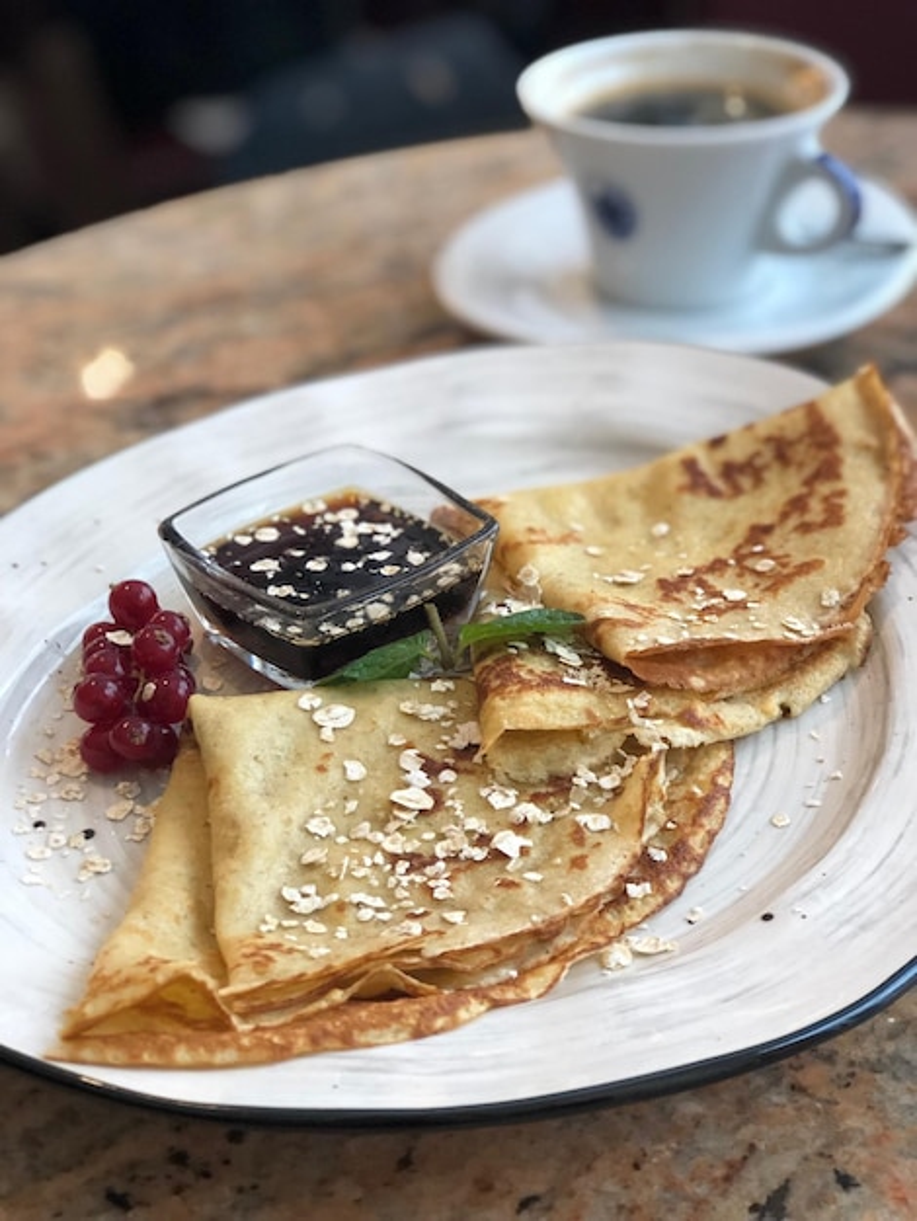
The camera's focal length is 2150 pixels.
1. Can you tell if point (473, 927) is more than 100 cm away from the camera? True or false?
False
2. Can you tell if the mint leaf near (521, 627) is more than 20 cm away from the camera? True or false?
True
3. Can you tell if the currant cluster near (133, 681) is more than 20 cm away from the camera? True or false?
True
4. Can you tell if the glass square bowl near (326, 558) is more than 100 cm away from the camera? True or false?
False
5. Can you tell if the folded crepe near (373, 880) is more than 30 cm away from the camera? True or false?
True
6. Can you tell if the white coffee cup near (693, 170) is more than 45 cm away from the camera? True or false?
True
